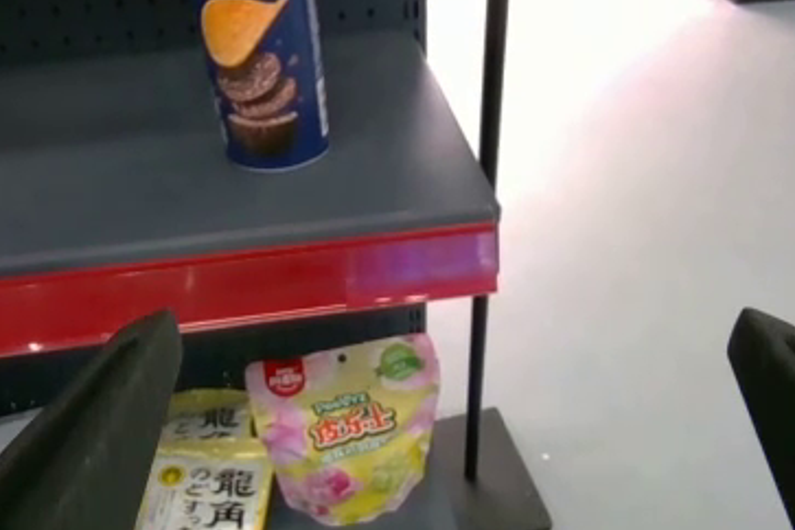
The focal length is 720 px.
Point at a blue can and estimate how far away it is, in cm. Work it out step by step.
Location: (263, 64)
Edge pixels: (208, 71), (321, 56)
Apparent size = √((321 - 208)² + (71 - 56)²) = 114 px
True size ≈ 6.5 cm
Distance from the camera = focal length · true size / apparent size = 720 · 6.5 / 114 = 41.1 cm
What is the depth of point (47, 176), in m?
0.444
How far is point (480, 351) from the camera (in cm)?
113.9
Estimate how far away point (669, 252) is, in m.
1.953
